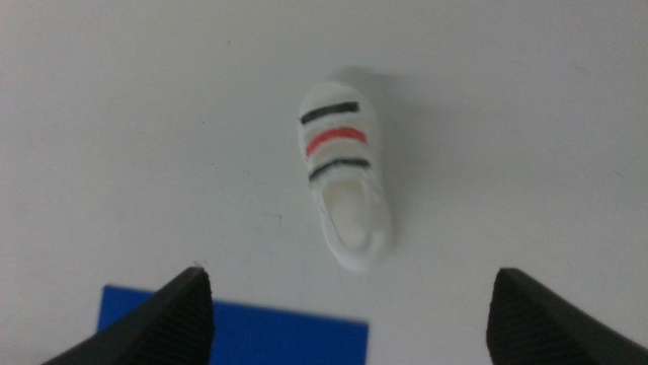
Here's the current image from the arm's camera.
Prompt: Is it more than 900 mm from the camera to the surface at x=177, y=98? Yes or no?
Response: no

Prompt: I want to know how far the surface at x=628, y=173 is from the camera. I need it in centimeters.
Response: 29.1 cm

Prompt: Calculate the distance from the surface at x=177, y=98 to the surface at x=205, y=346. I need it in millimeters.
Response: 275 mm

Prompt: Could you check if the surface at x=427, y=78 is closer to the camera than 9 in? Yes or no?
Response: no

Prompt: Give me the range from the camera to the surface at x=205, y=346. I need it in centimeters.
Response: 11.4 cm

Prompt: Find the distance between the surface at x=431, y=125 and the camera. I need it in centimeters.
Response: 31.4 cm

